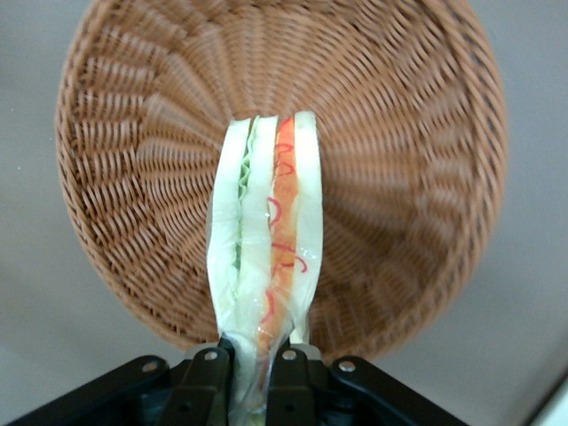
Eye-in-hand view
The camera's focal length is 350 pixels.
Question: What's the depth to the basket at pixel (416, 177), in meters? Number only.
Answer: 0.233

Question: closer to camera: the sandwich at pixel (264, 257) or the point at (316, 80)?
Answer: sandwich at pixel (264, 257)

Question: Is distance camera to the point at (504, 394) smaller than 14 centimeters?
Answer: no

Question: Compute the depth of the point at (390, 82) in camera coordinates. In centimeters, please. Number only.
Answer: 22.7

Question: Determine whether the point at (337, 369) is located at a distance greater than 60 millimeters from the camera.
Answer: yes

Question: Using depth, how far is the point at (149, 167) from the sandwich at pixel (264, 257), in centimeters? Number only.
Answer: 18.6

